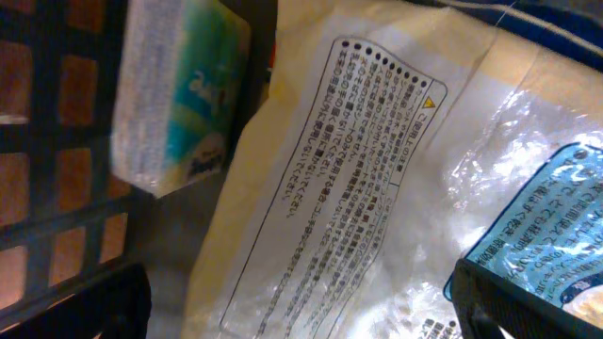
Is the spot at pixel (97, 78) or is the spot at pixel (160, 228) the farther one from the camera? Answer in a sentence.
For the spot at pixel (97, 78) versus the spot at pixel (160, 228), the deeper object is the spot at pixel (160, 228).
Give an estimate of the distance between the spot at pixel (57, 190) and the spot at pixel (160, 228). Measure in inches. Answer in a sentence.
The distance from the spot at pixel (57, 190) to the spot at pixel (160, 228) is 2.3 inches.
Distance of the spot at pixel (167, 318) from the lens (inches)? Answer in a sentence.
By my estimate, the spot at pixel (167, 318) is 7.4 inches from the camera.
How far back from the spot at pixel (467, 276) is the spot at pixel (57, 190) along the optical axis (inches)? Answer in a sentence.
How much farther the spot at pixel (57, 190) is than the spot at pixel (467, 276) from the camera: 1.5 inches.
